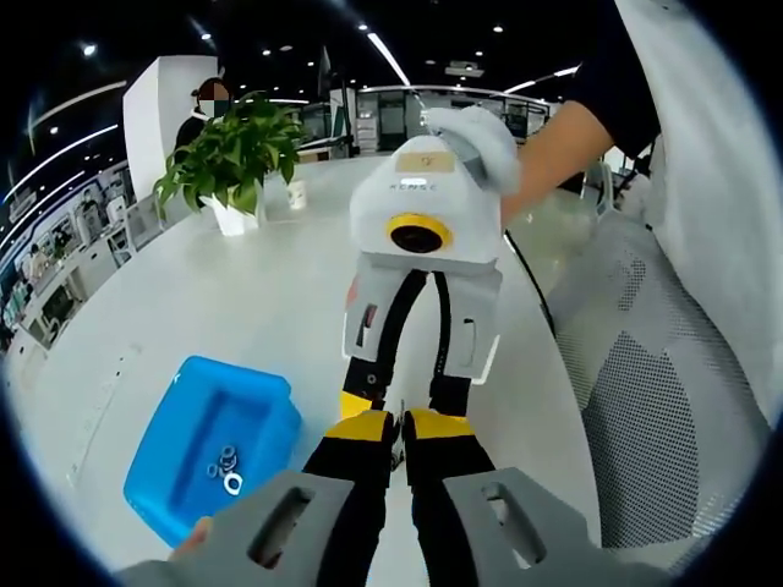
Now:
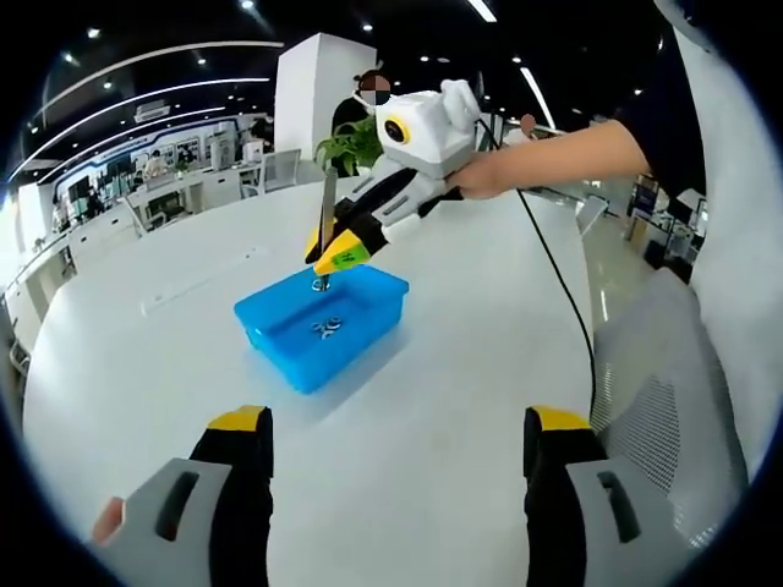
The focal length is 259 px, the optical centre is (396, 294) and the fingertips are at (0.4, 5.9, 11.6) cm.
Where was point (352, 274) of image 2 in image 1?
[217, 376]
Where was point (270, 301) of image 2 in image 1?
[154, 454]
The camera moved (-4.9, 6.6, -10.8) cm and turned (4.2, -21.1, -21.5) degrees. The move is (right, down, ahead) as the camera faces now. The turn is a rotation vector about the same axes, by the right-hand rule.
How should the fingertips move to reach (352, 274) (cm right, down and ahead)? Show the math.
Same point in image 1: (217, 376)
Lens distortion: large, but it mostly cancels out here
With the camera's turn undone = (217, 376) rotated by (-4.2, 21.1, 21.5) degrees = (313, 336)
Shift in y = 336 − 274 = 62 px
Pixels from centre = 336 − 294 = 42 px
Depth = (focal length × move down − pixels from centre × move ahead) ÷ shift = (259 × 6.6 − 42 × (-10.8)) ÷ 62 = (1709.4 − (-453.6)) ÷ 62 = 2163 ÷ 62 = 34.9 cm
Right of the camera = (x − centre x) × depth ÷ focal length = (352 − 396) × 34.9 ÷ 259 = -5.9 cm
Down from the camera = (y − centre y) × depth ÷ focal length = (274 − 294) × 34.9 ÷ 259 = -2.7 cm
Offset = (right, down, depth) − fingertips = (-5.9, -2.7, 34.9) − (0.4, 5.9, 11.6) = (-6.3, -8.6, 23.3) cm
Would closing now pinch that exact spot? no
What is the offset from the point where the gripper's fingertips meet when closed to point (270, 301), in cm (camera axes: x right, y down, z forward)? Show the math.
Same point in image 1: (154, 454)
Lens distortion: too large to triangulate
Depth by eye ≈ 27.5 cm
Right of the camera ≈ -14.6 cm
Down from the camera ≈ 0.8 cm
Offset = (right, down, depth) − fingertips = (-14.6, 0.8, 27.5) − (0.4, 5.9, 11.6) = (-15.0, -5.1, 15.9) cm
Would closing now pinch that exact spot? no
